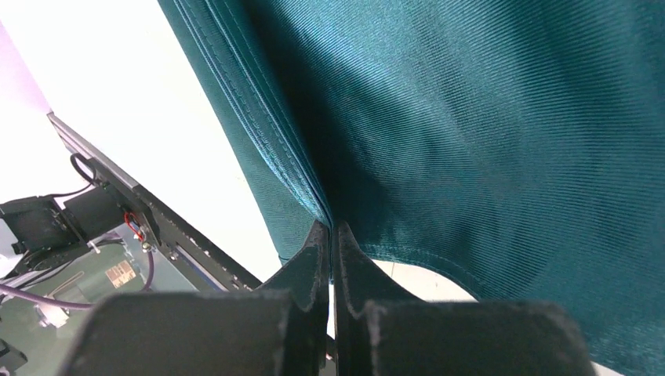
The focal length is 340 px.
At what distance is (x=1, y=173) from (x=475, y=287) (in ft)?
2.73

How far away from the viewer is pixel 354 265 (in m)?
0.09

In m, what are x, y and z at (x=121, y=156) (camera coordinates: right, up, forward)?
(-0.256, 0.038, 0.401)

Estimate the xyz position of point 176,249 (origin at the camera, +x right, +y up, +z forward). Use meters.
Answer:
(-0.205, -0.079, 0.433)

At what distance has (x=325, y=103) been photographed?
0.13m

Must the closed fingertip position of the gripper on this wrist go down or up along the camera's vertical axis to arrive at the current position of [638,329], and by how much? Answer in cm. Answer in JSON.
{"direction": "down", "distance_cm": 2.1}

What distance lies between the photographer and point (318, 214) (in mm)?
139

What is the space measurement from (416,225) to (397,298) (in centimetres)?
5.6

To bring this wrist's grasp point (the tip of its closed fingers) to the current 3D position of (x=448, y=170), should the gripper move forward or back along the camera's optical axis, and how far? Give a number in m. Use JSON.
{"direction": "back", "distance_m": 0.042}

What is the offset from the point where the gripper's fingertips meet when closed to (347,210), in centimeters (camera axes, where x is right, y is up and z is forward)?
(0.7, 0.7, 0.2)

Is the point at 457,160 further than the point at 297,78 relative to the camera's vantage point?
No

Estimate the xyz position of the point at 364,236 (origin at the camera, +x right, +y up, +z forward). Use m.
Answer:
(0.013, -0.021, 0.151)

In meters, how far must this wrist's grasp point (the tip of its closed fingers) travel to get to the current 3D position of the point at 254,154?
0.05

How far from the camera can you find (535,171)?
0.292ft

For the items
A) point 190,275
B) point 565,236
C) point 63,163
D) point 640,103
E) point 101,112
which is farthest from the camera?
point 63,163

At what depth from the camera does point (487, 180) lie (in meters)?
0.10

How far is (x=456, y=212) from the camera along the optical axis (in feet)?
0.37

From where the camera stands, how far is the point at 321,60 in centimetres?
12.0

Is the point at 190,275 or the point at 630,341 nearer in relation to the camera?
the point at 630,341

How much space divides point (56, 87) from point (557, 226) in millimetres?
593

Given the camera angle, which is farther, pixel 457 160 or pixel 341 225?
pixel 341 225

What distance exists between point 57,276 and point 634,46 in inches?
38.21

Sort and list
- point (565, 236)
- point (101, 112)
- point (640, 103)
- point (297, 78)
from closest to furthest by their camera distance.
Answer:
point (640, 103) → point (565, 236) → point (297, 78) → point (101, 112)

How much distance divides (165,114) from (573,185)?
0.25m

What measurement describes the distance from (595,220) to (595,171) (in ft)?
0.05

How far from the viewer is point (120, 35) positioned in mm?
230

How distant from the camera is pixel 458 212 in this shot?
11.3 cm
